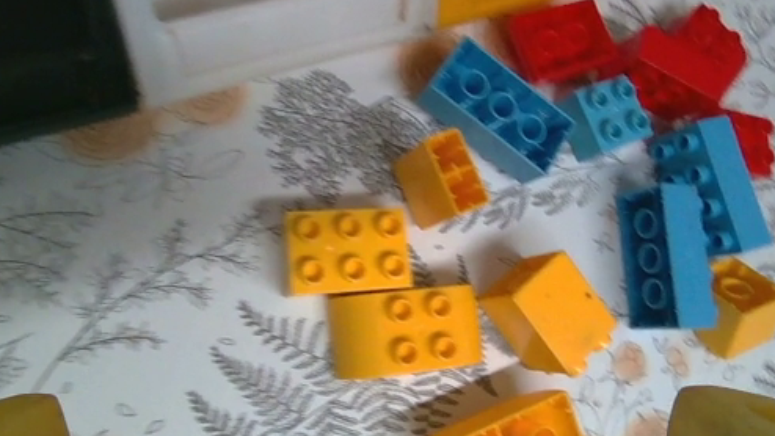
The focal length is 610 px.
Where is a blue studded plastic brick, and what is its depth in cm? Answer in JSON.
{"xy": [515, 129], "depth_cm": 26.6}
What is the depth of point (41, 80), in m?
0.195
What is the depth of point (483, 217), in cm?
27.6
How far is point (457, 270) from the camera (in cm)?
26.7
